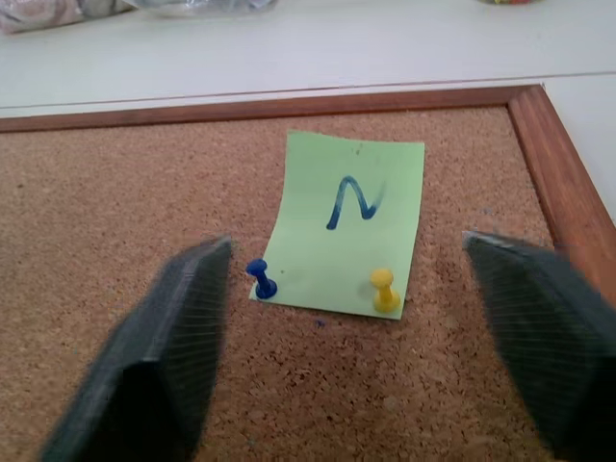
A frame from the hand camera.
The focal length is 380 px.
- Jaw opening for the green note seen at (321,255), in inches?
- approx. 2.1 in
